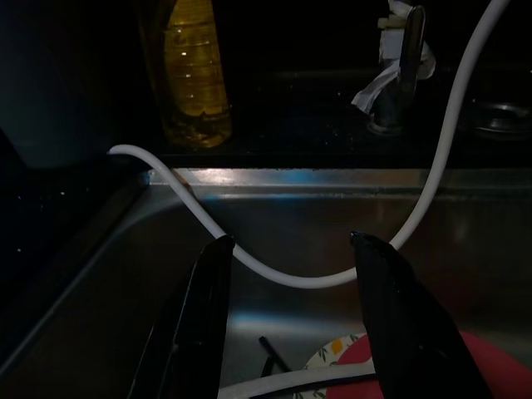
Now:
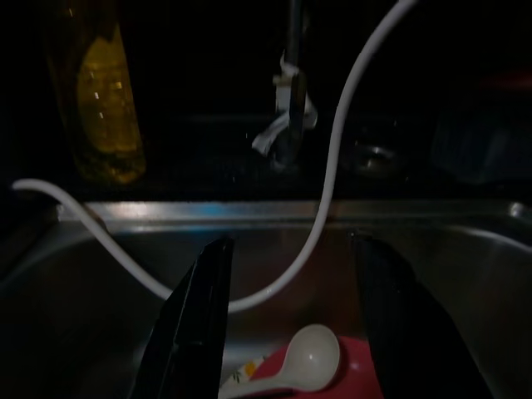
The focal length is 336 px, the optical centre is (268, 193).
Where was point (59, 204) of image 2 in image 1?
[150, 168]
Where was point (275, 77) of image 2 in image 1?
[381, 20]
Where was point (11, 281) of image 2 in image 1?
[109, 242]
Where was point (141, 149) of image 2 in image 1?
[228, 112]
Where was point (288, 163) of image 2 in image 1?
[389, 125]
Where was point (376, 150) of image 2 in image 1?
[504, 107]
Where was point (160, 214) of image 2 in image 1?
[247, 180]
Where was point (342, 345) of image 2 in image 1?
hidden
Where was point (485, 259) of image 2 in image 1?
out of view
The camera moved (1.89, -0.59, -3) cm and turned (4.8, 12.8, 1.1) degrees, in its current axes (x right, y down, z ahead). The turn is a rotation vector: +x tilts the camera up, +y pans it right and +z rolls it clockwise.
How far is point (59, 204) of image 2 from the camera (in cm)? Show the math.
Match in image 1: (150, 168)
Lens distortion: small
Corrected for the turn = (150, 168) rotated by (-4.8, -12.8, -1.1) degrees = (57, 198)
Disparity in y = 198 - 204 = -6 px, too small to triangulate
Depth by eye ≈ 33.9 cm
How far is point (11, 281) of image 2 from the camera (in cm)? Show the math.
Match in image 1: (109, 242)
Lens distortion: too large to triangulate
Depth by eye ≈ 27.3 cm
